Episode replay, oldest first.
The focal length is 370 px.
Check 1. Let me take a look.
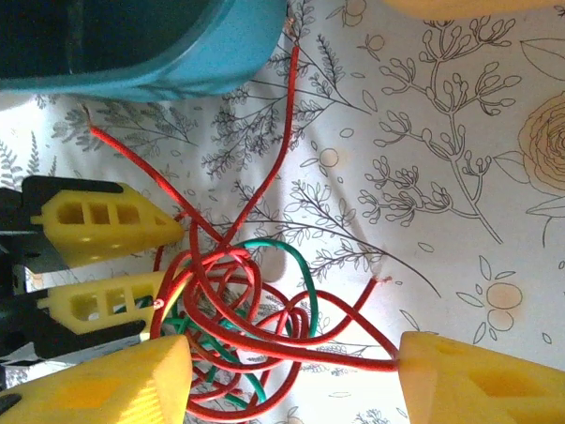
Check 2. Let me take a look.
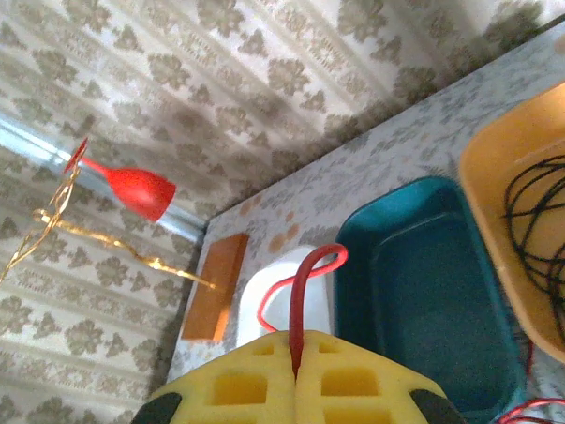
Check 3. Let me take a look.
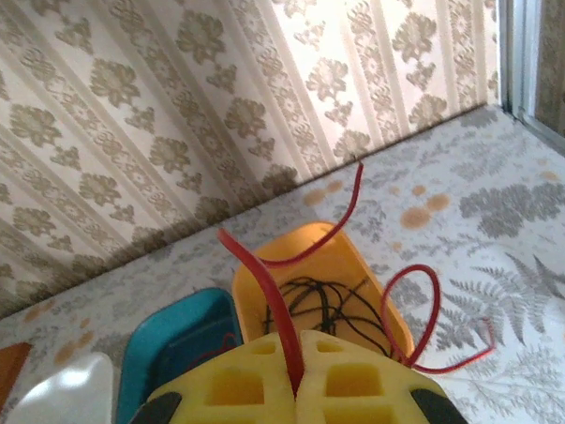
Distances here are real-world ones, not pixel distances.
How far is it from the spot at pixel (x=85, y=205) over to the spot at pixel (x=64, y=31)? approximately 11.3 inches
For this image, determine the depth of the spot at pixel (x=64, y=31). approximately 18.6 inches
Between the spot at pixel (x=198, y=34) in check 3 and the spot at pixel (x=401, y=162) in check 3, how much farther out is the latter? approximately 4.1 inches
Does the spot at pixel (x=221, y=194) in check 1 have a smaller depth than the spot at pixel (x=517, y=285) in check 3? yes
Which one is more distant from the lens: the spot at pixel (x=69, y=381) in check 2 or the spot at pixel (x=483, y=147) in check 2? the spot at pixel (x=69, y=381) in check 2
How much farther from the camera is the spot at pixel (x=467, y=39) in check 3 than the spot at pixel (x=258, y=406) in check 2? 19.4 inches
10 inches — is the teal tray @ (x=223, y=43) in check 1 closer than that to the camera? yes
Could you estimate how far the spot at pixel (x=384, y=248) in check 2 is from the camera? approximately 18.4 inches
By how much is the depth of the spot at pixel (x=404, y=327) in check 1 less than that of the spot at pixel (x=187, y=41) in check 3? 13.4 inches
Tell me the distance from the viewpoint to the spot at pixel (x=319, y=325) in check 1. approximately 6.9 inches
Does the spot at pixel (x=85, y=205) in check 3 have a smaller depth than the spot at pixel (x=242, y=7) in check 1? no
